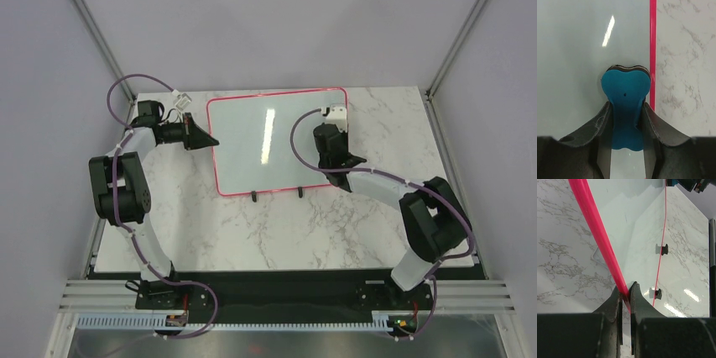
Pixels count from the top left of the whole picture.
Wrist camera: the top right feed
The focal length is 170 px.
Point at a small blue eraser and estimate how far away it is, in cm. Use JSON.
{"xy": [623, 86], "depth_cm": 13.1}
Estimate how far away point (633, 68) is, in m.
0.13
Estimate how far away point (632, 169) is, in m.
0.25
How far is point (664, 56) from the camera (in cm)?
33.1
